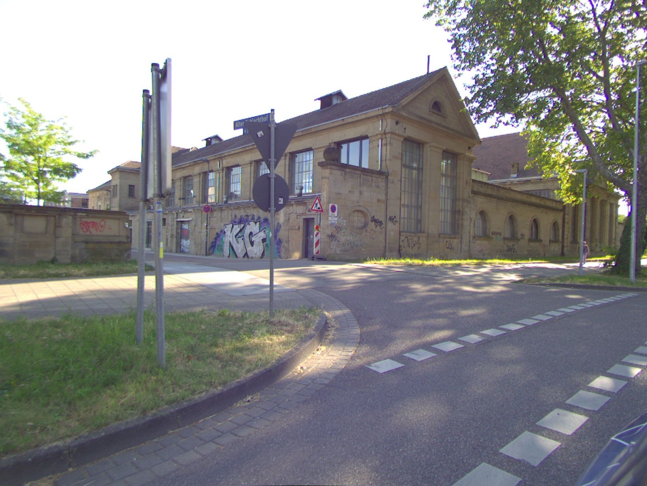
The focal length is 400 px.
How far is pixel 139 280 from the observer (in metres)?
9.11

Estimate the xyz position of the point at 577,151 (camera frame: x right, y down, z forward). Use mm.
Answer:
(20327, -7040, 33295)

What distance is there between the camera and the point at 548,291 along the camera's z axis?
38.1 feet

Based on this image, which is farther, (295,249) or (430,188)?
(430,188)

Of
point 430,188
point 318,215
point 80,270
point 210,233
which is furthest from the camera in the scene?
point 210,233

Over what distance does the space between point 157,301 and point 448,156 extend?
23.7 meters

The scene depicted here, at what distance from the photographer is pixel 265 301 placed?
7.72 metres

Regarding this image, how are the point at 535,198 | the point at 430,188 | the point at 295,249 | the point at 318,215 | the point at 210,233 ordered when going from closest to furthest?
1. the point at 318,215
2. the point at 295,249
3. the point at 430,188
4. the point at 210,233
5. the point at 535,198

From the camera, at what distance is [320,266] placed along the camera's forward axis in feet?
46.6

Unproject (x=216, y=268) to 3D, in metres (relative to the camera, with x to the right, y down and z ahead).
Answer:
(-3.19, 0.73, 11.89)

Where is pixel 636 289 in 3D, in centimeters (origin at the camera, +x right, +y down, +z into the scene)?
(1033, 148, 1390)

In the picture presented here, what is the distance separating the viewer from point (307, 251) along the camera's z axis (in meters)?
20.6

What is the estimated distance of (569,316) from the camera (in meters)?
8.00

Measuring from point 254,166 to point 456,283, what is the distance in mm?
22536

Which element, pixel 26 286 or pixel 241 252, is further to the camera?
pixel 241 252

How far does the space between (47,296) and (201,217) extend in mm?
22240

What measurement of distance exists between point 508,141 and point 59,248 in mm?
54874

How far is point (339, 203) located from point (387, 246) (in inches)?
171

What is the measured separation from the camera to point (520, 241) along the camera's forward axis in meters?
34.2

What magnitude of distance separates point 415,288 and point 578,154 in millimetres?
26431

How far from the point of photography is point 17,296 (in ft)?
22.2

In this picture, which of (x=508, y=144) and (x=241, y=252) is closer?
(x=241, y=252)

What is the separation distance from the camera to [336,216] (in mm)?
19143
